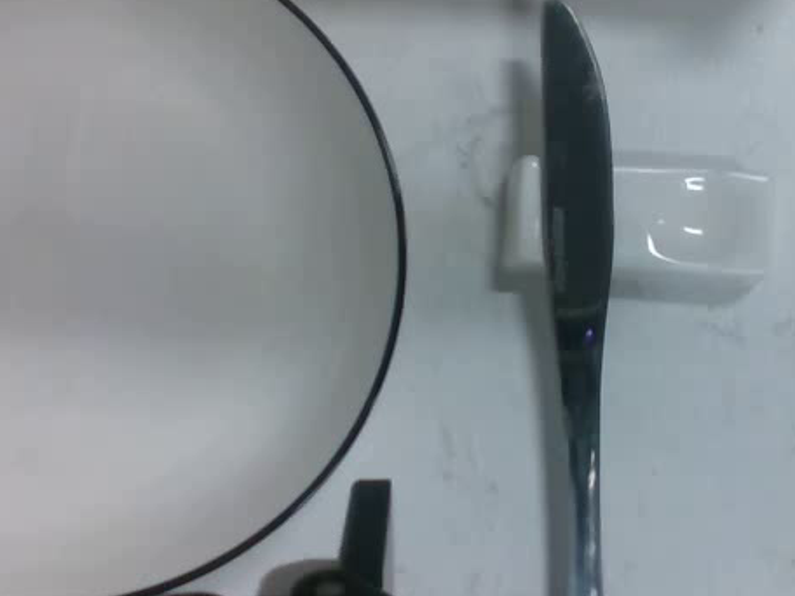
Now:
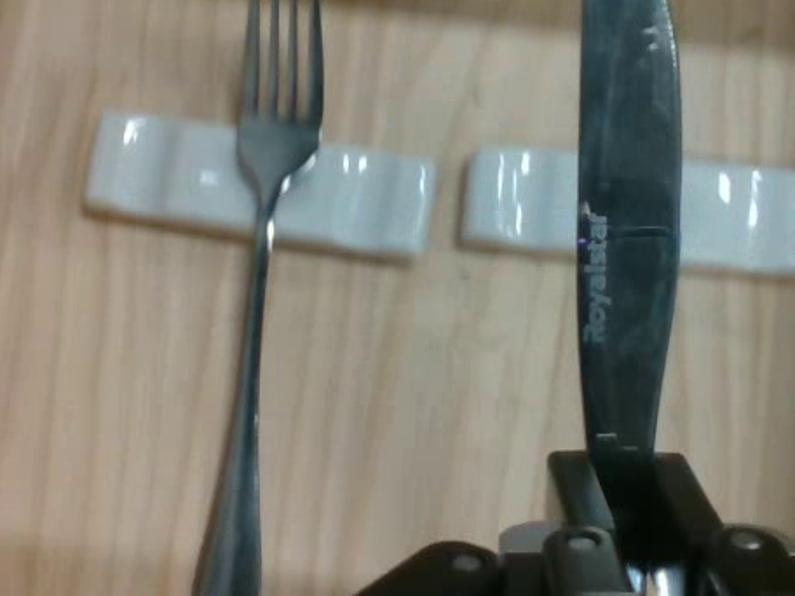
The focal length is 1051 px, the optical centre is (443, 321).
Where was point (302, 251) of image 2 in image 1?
out of view
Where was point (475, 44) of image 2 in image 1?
out of view
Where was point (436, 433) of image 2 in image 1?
out of view
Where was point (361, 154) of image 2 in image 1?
out of view
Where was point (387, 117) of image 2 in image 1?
out of view
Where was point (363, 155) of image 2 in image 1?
out of view
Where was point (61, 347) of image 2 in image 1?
out of view
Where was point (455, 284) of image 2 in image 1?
out of view
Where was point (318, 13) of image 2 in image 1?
out of view
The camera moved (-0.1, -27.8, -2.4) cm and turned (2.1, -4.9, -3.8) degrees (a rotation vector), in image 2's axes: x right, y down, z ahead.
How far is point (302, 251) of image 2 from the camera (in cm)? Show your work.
Same point in image 1: out of view, so can't triangulate
Depth ≈ 35.8 cm
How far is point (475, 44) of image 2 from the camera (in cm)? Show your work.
Same point in image 1: out of view, so can't triangulate
Depth ≈ 36.7 cm
